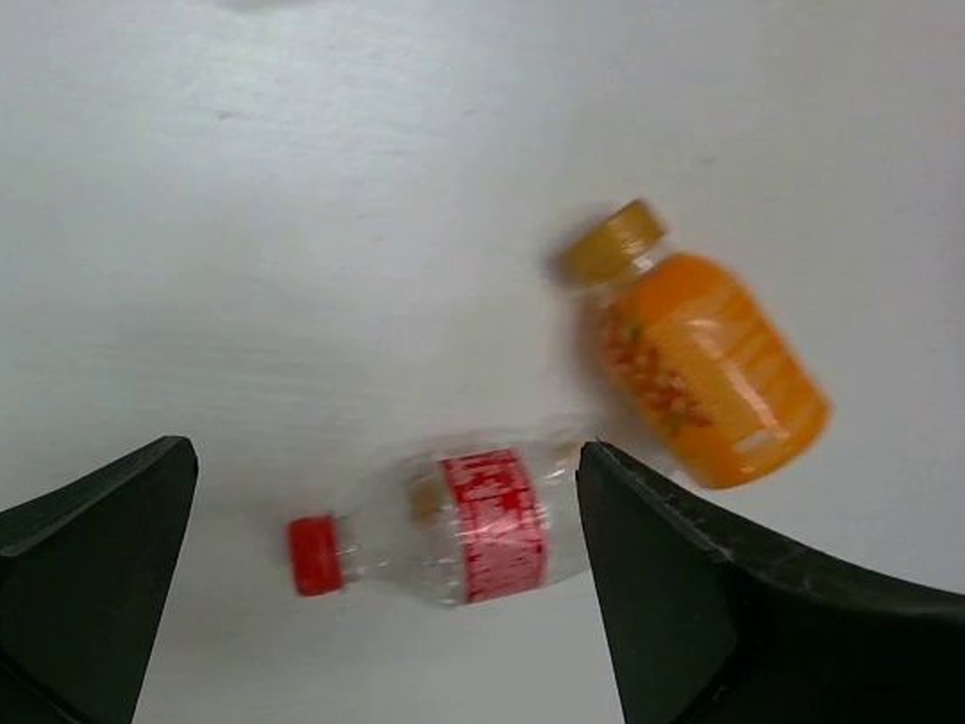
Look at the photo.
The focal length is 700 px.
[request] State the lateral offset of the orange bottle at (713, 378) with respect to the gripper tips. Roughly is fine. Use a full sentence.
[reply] The left/right gap between the gripper fingers and the orange bottle at (713, 378) measures 0.12 metres to the right.
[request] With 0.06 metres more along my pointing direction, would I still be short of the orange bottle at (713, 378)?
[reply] Yes.
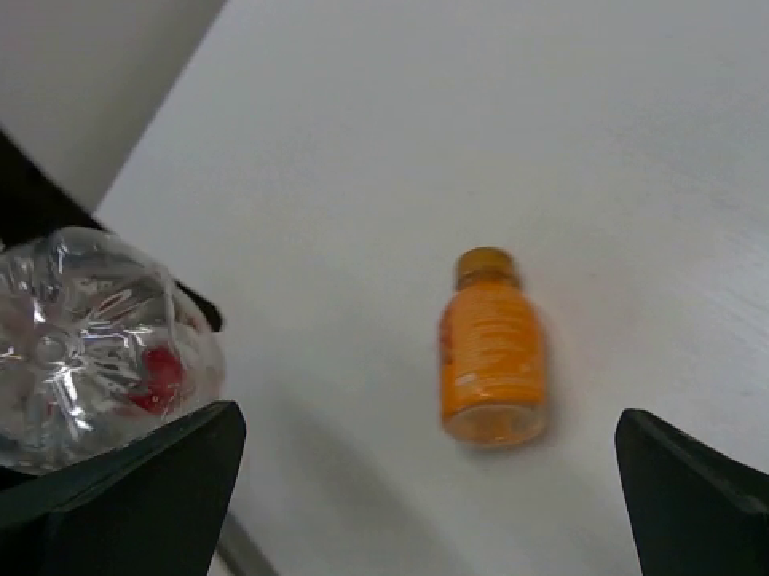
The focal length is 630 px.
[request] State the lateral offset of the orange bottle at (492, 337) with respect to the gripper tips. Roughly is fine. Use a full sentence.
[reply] The left/right gap between the gripper fingers and the orange bottle at (492, 337) measures 0.03 metres to the right.
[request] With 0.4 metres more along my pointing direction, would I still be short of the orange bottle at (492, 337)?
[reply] No.
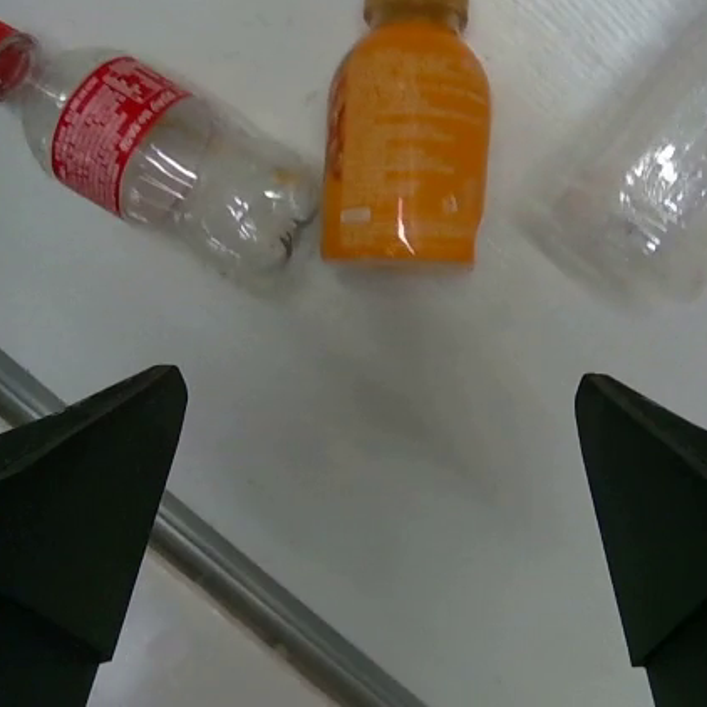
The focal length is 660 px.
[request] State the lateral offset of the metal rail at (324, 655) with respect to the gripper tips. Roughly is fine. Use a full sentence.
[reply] The left/right gap between the gripper fingers and the metal rail at (324, 655) measures 0.04 metres to the left.
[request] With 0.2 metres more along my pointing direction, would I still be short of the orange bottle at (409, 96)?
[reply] No.
